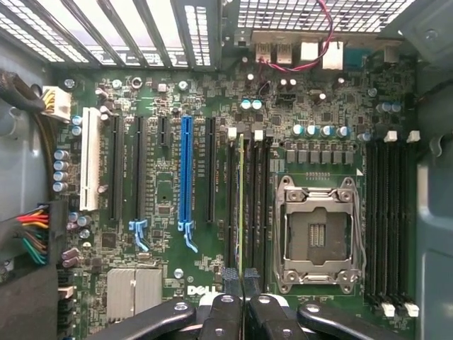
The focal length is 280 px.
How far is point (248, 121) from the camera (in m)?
0.250
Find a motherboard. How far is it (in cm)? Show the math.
Location: (194, 175)
Opposite edges: (66, 198), (414, 197)
Size in pixels = sqrt((414 - 66)^2 + (198 - 197)^2) = 348 px
Real size: about 31.2 cm
Distance = focal length * real size / size in pixels = 280 * 31.2 / 348 = 25.1 cm
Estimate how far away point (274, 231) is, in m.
0.246
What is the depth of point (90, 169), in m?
0.233
